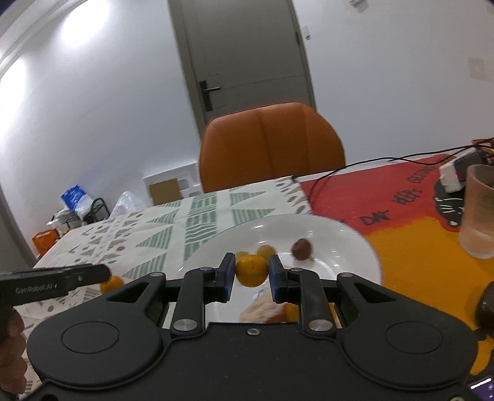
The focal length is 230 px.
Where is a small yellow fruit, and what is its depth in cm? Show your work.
Position in the image: (251, 269)
Opposite edges: (251, 254), (251, 287)
Size in pixels = 287 − 254 = 33 px
Actual size ≈ 1.9 cm
Depth = focal length × actual size / size in pixels = 230 × 1.9 / 33 = 13.2 cm
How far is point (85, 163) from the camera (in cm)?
157.2
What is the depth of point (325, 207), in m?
0.378
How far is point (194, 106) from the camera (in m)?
1.506
